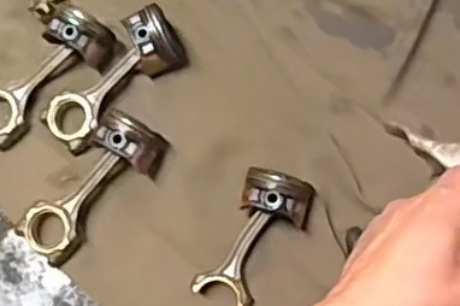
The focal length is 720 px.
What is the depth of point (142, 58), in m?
0.772
